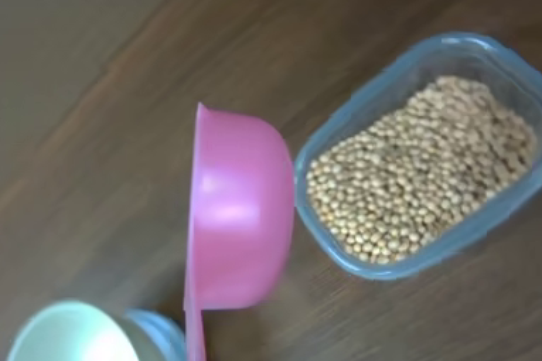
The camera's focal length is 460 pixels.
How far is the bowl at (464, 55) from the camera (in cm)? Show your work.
Actual size ~ 12.4 cm
Edges: (369, 81), (489, 231)
Size in the image = sqrt((489 - 369)**2 + (231 - 81)**2) = 192 px
Distance = focal length * actual size / size in the image = 460 * 12.4 / 192 = 29.7 cm
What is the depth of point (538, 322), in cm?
30.4
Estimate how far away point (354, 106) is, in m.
0.314
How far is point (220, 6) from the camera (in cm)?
47.8
